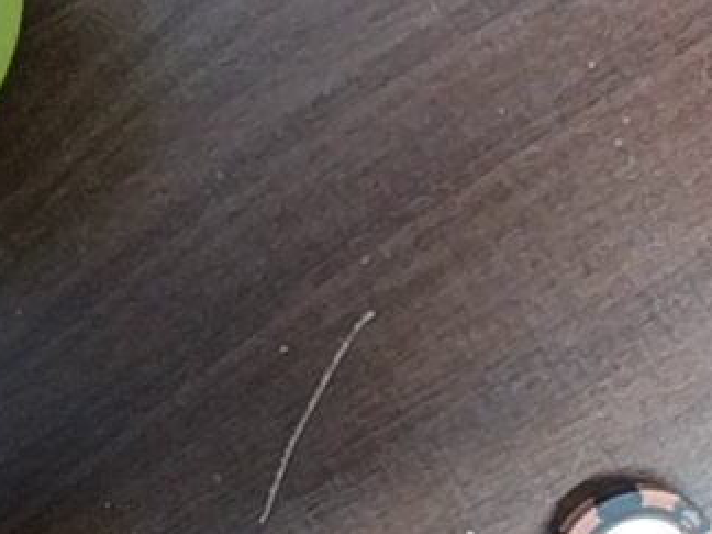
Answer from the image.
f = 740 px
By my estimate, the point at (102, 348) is 17 centimeters from the camera.
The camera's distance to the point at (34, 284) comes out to 18 centimeters.
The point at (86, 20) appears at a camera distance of 18 centimeters.
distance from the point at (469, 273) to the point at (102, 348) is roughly 9 centimeters
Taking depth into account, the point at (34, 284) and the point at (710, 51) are 18 centimeters apart.
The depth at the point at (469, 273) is 16 centimeters.
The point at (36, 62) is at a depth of 19 centimeters.
